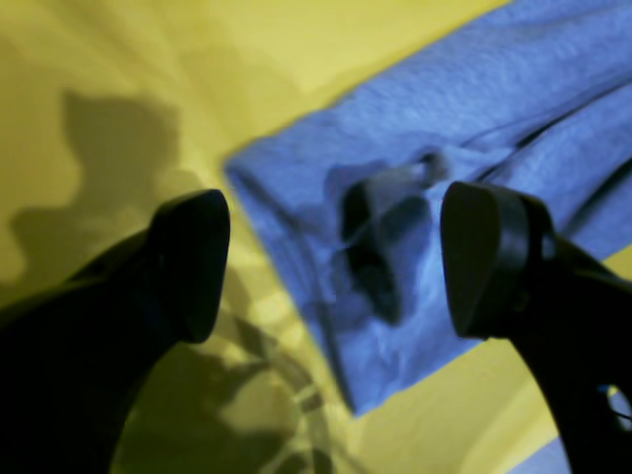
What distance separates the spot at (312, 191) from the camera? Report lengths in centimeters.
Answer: Somewhere near 17.5 cm.
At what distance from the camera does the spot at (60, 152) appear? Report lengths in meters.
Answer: That's 0.170 m.
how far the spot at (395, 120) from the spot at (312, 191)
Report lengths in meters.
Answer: About 0.061 m, straight-line.
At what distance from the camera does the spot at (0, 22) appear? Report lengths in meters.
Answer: About 0.160 m from the camera.
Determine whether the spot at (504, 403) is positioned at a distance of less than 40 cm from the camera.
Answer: yes
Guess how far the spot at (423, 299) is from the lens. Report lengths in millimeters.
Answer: Looks like 189 mm.
